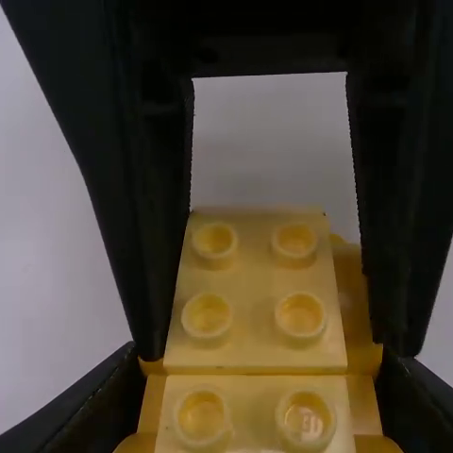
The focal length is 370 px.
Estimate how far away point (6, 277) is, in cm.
12.3
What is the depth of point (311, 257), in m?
0.073
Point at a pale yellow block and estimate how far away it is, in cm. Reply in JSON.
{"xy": [237, 266], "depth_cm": 7.3}
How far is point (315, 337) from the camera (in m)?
0.062
